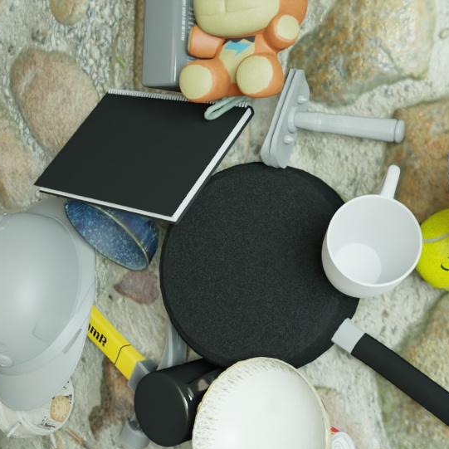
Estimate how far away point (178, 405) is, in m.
0.750
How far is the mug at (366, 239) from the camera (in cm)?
61.5
